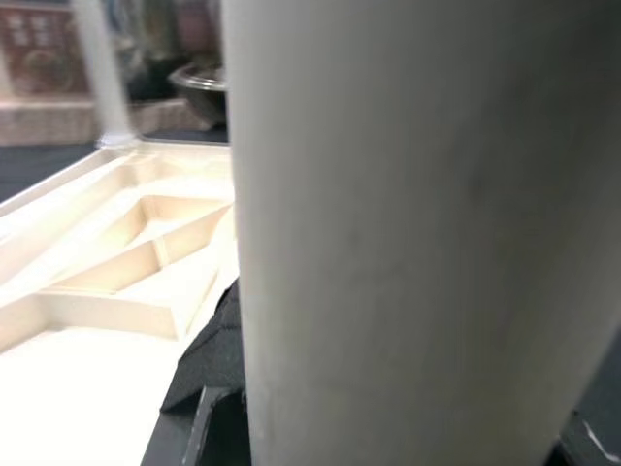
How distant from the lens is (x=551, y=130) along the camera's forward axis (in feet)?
0.142

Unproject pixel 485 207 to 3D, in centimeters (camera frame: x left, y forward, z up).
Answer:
(-2.0, 4.5, 0.2)

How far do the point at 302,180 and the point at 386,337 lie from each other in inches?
0.92

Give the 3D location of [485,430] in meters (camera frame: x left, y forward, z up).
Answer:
(-0.026, 0.057, -0.030)

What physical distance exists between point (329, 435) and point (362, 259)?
0.104 ft

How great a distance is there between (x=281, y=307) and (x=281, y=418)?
2.1 centimetres

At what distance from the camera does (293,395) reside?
6.1cm

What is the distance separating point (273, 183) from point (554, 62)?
35mm

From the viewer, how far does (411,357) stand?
0.052m

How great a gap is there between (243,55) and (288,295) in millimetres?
32

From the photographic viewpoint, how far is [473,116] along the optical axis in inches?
1.70

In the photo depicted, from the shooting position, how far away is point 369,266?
4.9 centimetres

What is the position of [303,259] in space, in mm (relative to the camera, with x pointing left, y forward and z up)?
(1, 52, -4)

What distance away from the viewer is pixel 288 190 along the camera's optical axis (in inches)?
1.99

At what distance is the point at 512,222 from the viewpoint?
0.046 m

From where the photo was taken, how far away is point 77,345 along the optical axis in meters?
0.238

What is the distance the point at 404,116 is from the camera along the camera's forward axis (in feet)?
0.146

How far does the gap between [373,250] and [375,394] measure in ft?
0.074
